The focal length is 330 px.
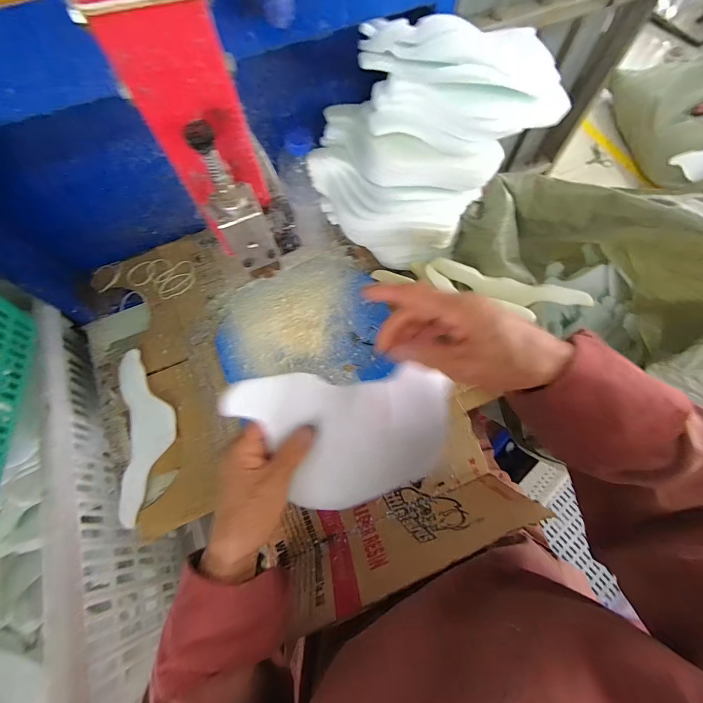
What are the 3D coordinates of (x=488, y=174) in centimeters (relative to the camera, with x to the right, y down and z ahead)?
(19.2, -24.9, 46.1)

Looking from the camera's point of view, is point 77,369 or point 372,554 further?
point 77,369

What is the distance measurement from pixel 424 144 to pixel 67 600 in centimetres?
65.8

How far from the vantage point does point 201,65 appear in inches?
7.57

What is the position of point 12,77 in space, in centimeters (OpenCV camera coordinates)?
(-31.5, -25.5, 30.5)

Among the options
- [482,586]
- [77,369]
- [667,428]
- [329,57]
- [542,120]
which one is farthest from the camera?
[77,369]

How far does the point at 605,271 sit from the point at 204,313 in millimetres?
887

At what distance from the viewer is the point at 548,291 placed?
1.752ft

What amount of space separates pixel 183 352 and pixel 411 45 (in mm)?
532

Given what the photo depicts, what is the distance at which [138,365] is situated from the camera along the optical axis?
0.530 metres

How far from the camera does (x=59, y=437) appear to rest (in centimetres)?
43.6

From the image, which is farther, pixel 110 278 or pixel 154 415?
pixel 110 278

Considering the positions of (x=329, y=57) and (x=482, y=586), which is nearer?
(x=482, y=586)

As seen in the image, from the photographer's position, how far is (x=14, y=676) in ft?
1.490

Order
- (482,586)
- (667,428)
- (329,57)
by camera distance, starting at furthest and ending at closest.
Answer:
(329,57), (482,586), (667,428)

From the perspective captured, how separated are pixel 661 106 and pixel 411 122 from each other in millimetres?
1709

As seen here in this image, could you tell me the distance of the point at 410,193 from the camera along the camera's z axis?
0.476m

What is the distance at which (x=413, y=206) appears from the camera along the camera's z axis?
475 millimetres

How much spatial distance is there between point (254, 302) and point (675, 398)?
1.793 feet

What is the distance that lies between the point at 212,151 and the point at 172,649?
14.16 inches

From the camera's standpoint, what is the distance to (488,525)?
397 mm

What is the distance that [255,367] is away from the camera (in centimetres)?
53.6

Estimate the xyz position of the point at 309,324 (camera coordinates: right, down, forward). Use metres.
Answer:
(-0.071, -0.047, 0.558)
